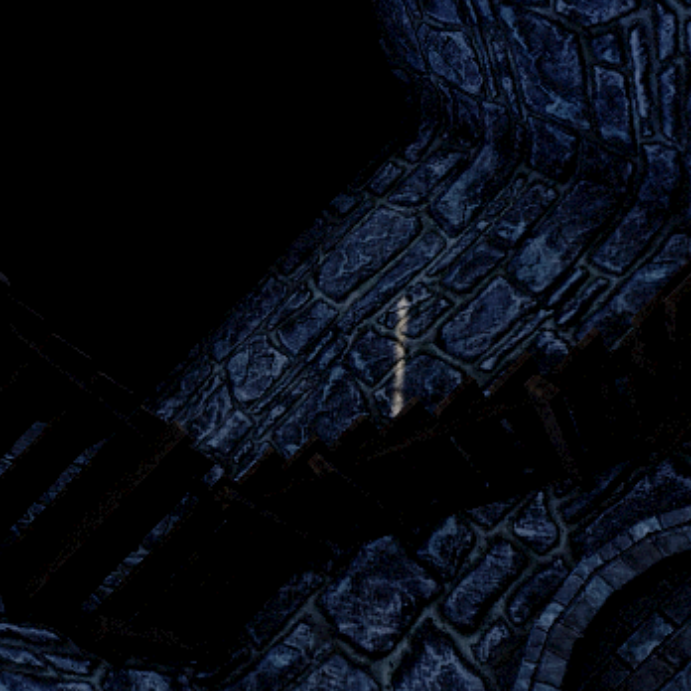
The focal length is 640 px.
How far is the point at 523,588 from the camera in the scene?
15.9 feet

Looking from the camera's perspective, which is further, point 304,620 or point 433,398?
point 433,398

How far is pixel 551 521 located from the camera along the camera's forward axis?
5.04 metres

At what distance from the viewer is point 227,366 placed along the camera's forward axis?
7530mm

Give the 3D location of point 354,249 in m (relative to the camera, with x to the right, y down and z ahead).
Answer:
(0.08, -1.08, 7.58)

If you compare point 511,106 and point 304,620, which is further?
point 511,106

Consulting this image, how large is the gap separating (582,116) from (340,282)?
113 inches

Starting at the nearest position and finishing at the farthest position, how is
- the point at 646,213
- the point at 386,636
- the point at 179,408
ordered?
the point at 386,636 → the point at 646,213 → the point at 179,408

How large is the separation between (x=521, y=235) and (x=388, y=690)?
4.44m

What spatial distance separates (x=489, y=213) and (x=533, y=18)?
74.4 inches

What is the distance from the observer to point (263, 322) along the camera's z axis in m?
7.63

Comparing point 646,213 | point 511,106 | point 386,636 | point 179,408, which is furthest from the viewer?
point 179,408

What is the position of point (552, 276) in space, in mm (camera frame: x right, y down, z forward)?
(1925, -604, 6209)

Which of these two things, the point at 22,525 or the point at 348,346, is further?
the point at 348,346

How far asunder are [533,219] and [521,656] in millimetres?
4134

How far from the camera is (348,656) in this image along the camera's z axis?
5138 mm

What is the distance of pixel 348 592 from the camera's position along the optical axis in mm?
5431

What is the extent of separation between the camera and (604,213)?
6.28 m

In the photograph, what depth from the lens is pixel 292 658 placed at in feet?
17.5

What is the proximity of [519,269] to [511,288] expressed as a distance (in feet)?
0.76

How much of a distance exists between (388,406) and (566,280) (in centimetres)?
202

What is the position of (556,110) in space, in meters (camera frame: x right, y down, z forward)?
(1.91, -2.11, 6.22)

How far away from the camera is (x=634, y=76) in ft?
17.0
